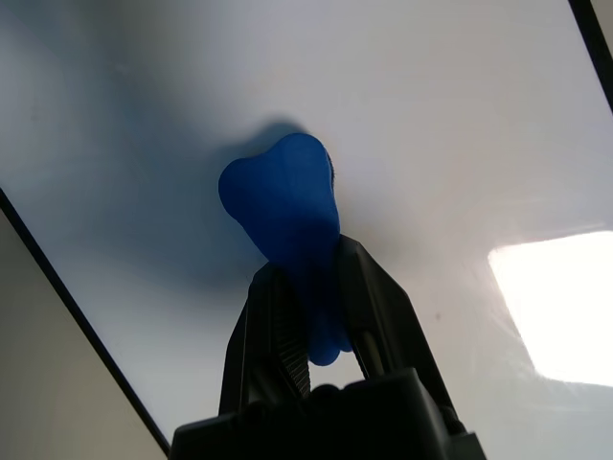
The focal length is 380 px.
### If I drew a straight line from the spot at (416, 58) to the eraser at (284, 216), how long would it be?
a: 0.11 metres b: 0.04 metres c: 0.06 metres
c

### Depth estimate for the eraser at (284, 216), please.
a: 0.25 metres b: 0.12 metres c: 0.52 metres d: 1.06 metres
b

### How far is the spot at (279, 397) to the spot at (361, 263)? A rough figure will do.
0.04 metres

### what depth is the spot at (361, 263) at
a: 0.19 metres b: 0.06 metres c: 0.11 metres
c

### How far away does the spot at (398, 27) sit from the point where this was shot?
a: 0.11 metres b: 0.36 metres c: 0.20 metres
a

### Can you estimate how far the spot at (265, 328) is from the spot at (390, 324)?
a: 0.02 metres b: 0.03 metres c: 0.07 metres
b

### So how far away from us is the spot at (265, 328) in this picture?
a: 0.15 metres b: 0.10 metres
b

